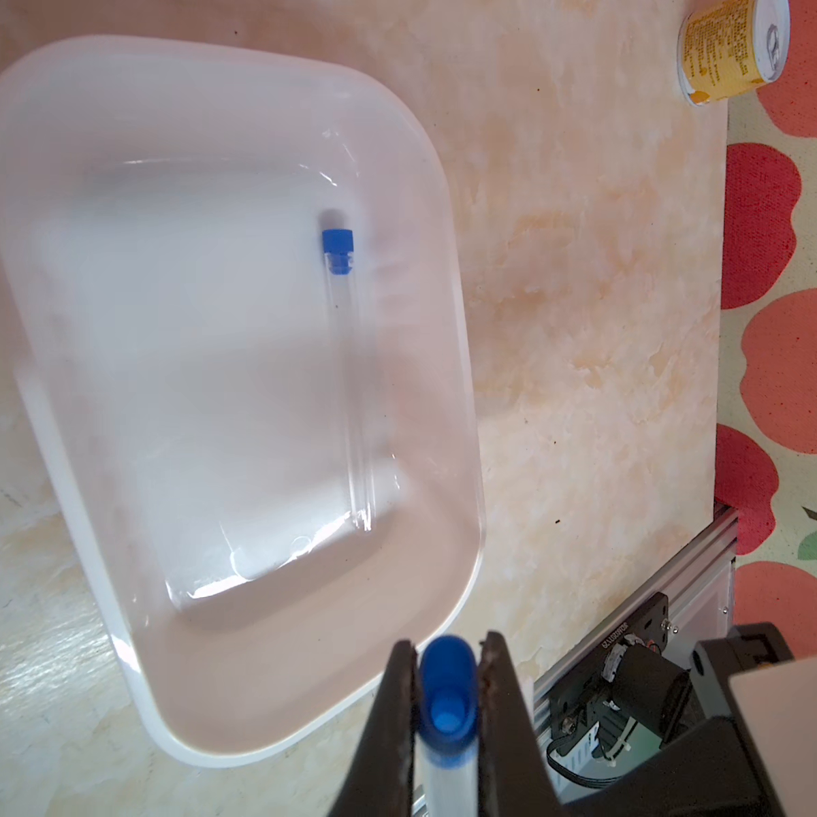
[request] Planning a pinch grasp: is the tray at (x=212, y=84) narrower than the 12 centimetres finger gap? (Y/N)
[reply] N
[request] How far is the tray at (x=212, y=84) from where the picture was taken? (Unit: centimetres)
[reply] That's 15.4 centimetres.
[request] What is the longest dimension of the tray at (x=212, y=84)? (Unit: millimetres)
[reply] Estimated 249 millimetres.
